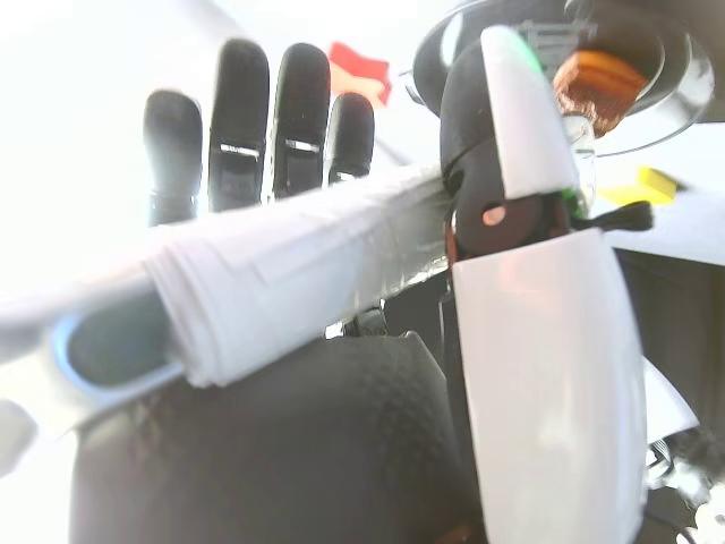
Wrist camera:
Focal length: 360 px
Question: Quick one: depth of the surface at (x=657, y=170)? (in centimetres) Leave out the unit.
Answer: 26.4

Question: Does the camera see the surface at (x=612, y=33) from a shorter distance than the surface at (x=690, y=111)? (Y/N)
Answer: Y

Question: The surface at (x=656, y=168) from the surface at (x=705, y=75), distance? (in centimetres) Leave out the unit.
Answer: 13.8

Question: Looking at this photo, what's the depth of the surface at (x=671, y=34)? (in centimetres) Leave out the unit.
Answer: 13.2

